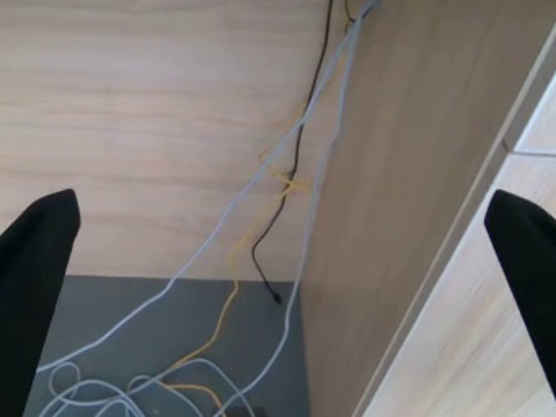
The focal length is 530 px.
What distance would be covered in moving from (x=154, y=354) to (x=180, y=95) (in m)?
0.53

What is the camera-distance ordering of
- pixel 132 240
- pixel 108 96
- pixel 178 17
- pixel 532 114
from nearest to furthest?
pixel 532 114
pixel 178 17
pixel 108 96
pixel 132 240

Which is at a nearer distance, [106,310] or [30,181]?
[30,181]

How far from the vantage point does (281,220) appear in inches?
43.99

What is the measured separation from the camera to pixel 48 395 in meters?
1.04

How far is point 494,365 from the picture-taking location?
2.096 feet

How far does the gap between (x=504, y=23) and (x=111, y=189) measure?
31.24 inches

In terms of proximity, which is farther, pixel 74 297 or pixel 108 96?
pixel 74 297

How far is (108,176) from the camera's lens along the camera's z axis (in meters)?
1.03

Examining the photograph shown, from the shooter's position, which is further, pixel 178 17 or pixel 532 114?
pixel 178 17

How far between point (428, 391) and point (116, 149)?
65.5cm

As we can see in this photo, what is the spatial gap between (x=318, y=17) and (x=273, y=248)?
0.51m

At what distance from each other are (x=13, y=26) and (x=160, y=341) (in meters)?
0.65

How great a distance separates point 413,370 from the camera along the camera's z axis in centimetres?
64.7

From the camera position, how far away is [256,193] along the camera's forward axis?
1071 mm

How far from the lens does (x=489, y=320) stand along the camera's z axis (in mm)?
573

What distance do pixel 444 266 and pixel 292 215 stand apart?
1.965 feet

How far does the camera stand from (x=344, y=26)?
824 mm

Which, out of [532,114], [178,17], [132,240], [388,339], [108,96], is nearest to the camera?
[532,114]

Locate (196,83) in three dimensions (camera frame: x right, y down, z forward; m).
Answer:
(-0.133, -0.203, 0.906)

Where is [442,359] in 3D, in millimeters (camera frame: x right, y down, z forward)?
(186, 171, 628)

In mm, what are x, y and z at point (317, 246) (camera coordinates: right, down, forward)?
(76, 77, 1074)

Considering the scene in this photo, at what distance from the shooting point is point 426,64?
1.939 feet
